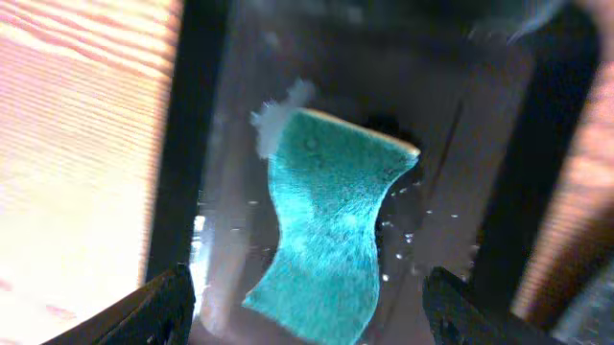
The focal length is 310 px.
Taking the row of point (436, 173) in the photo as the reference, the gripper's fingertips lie below it.
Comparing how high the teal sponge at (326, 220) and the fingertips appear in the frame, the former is higher.
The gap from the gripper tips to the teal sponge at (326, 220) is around 64mm.
